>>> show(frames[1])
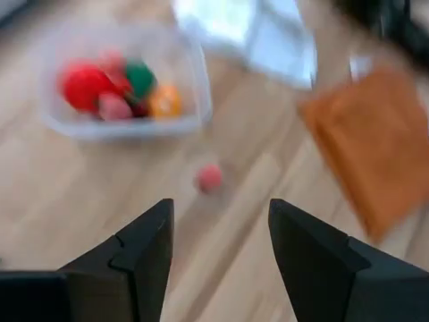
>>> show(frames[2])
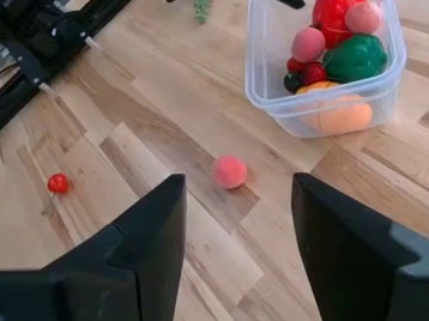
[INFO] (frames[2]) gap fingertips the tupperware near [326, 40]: 30.4 cm
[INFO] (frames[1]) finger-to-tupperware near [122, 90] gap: 27.3 cm
